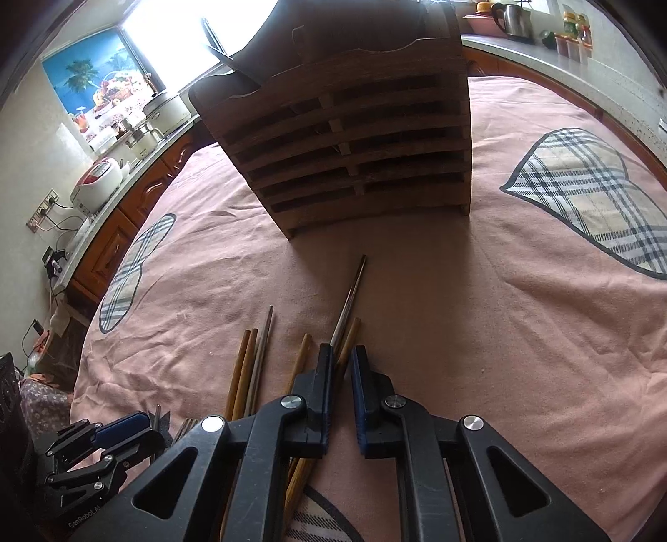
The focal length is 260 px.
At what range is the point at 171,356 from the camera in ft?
0.551

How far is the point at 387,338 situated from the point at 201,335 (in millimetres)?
135

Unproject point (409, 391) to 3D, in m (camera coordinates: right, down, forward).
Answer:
(0.032, 0.048, 0.107)

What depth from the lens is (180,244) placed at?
258mm

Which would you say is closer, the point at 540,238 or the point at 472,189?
the point at 540,238

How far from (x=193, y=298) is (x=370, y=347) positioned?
0.520ft

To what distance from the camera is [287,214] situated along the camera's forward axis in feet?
0.586

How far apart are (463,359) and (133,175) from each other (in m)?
1.322

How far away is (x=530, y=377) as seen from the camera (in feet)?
0.290

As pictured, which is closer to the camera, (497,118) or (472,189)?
(472,189)

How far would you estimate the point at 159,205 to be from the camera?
39.7cm

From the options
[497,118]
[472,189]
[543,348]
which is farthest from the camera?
[497,118]

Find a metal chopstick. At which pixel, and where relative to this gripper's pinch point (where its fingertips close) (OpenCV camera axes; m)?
(349, 300), offset (0.005, -0.028, 0.015)

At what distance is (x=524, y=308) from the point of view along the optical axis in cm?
10.8

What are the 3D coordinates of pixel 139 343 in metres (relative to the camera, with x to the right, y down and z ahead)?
(-0.196, 0.056, 0.190)

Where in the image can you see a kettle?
[515,18]

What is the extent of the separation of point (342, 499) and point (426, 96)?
0.642 feet

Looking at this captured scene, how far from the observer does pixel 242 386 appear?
132 mm

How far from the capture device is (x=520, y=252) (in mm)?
125
